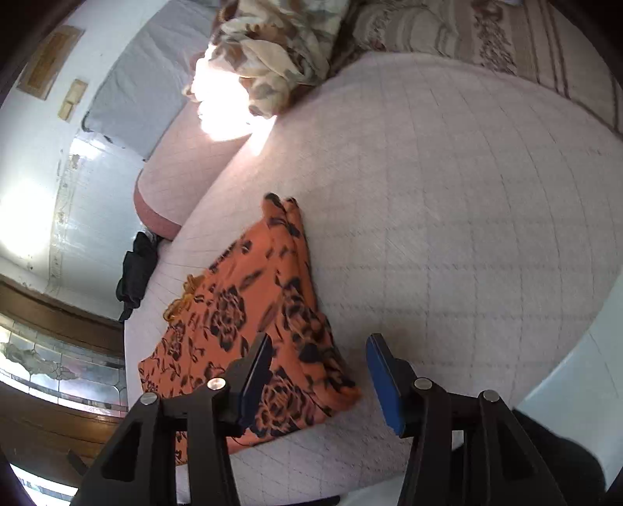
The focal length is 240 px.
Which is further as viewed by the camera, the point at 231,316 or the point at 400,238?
the point at 231,316

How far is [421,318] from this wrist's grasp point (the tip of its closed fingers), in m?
0.08

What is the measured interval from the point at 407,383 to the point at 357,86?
41.3 centimetres

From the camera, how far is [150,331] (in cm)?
53.0

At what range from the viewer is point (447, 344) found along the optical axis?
0.14m

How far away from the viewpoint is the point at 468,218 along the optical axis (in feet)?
0.49

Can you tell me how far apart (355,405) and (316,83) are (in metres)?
0.52

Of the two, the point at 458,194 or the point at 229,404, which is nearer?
the point at 229,404

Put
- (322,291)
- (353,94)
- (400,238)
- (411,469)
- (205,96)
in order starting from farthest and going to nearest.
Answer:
(205,96) → (353,94) → (322,291) → (400,238) → (411,469)

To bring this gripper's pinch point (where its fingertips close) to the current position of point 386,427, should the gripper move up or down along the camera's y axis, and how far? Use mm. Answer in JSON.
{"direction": "down", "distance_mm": 74}

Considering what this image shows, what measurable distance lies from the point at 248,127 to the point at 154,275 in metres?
0.54

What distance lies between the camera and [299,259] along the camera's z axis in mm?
214

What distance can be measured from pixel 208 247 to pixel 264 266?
0.793ft

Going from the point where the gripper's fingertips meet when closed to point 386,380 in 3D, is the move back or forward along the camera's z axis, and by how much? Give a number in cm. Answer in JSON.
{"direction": "back", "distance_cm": 4.7}

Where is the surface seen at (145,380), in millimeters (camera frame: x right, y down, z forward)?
(-373, 236, 389)

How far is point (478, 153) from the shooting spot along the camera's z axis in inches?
5.98

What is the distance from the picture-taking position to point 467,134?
6.39 inches

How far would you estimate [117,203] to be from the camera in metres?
0.74

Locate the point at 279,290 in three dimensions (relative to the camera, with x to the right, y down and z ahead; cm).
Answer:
(-3.0, 1.4, 20.1)

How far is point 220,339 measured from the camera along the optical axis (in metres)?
0.25

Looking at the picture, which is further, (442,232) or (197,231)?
(197,231)

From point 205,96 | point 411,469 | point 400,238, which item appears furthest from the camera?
point 205,96

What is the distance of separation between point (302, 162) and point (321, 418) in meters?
0.30

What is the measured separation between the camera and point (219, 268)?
30.8 cm

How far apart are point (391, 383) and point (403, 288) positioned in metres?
0.10

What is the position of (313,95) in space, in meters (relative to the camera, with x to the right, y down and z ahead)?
(-0.004, -0.350, 0.377)

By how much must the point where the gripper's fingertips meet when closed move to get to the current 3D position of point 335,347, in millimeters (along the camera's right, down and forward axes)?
(15, 24, 59)
